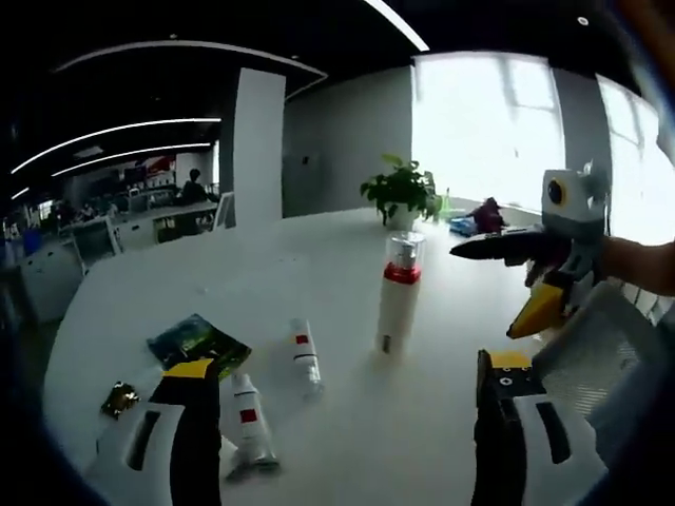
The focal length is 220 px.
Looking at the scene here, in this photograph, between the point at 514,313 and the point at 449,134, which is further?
the point at 449,134

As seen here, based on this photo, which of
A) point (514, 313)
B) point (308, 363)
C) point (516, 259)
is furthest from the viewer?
point (514, 313)

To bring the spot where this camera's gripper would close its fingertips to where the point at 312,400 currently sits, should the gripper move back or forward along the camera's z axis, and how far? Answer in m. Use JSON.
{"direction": "forward", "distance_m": 0.083}

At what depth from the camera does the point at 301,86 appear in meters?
2.995

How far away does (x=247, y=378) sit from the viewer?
205 millimetres

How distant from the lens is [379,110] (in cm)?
242.8

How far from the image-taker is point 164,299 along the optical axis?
0.361 m

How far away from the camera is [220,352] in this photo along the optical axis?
258 mm

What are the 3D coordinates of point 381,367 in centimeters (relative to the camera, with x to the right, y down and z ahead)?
(5.1, 14.9, 25.8)

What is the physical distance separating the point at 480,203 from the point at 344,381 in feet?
7.639

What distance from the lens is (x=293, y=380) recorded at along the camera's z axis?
0.233 metres

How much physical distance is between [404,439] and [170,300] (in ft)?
1.573

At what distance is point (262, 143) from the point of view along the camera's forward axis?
2.545 m

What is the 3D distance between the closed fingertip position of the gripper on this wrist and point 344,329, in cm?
22.3

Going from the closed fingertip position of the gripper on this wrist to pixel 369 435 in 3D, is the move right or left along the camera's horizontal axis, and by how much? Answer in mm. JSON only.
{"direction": "right", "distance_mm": 30}

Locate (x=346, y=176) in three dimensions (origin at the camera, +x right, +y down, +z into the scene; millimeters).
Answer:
(60, -1047, 2969)

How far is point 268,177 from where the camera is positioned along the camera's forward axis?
108.89 inches

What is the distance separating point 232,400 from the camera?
19.0 cm

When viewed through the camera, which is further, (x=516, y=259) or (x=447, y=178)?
(x=447, y=178)

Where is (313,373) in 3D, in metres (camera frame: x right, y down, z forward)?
(-0.032, 0.137, 0.223)

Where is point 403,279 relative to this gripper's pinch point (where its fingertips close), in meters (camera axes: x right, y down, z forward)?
(0.068, -0.021, 0.108)

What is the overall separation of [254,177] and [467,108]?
2.715 m

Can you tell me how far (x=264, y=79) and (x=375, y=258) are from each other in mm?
3036

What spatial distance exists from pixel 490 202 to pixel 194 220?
4.241 metres

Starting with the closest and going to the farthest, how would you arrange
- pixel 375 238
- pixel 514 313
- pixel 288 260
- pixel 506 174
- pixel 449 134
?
pixel 514 313, pixel 288 260, pixel 375 238, pixel 506 174, pixel 449 134

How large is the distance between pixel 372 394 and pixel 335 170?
313.1 centimetres

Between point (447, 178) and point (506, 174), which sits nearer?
point (506, 174)
